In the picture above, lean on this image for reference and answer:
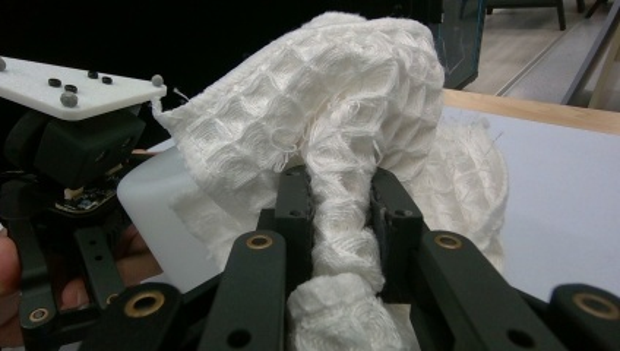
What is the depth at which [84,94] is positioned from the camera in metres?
0.13

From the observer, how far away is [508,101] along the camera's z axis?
44.7 centimetres

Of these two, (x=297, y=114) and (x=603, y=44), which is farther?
(x=603, y=44)

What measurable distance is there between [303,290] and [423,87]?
0.258ft

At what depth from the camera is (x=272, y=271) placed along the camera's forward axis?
62 millimetres

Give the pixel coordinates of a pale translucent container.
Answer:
(157, 212)

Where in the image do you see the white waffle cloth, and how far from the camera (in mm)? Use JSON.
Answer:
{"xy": [344, 94], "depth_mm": 99}

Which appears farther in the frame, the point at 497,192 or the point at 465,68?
the point at 465,68

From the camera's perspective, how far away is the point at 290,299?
71 mm

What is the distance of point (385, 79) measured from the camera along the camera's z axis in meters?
0.10

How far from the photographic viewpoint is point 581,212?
0.818ft

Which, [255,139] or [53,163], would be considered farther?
[53,163]

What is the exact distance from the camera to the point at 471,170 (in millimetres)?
132

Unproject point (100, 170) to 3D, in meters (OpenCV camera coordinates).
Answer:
(-0.101, -0.003, 0.153)

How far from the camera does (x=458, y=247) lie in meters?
0.07

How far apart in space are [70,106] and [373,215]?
0.12 metres

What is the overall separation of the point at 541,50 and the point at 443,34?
1220 millimetres

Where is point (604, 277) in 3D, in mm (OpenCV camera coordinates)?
(193, 66, 205)

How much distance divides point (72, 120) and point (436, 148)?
14.9 centimetres
